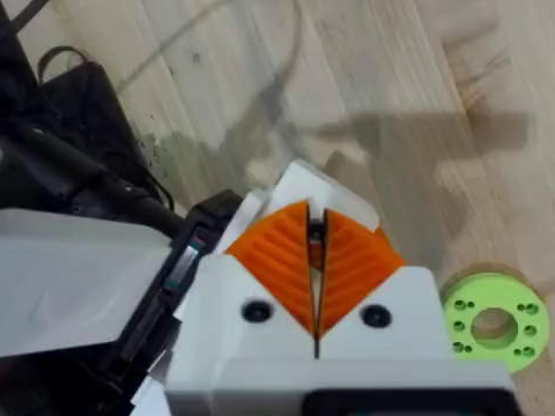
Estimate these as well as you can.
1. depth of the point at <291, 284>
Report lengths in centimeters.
The point at <291, 284> sits about 12.7 cm away.
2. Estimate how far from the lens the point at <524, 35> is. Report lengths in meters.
Around 0.319 m.
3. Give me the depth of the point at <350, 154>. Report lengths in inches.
Somewhere near 14.4 in.
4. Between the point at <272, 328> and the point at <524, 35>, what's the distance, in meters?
Just about 0.332 m.
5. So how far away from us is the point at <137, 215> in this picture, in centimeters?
Its depth is about 21.6 cm.
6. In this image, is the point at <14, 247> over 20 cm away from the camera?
No.
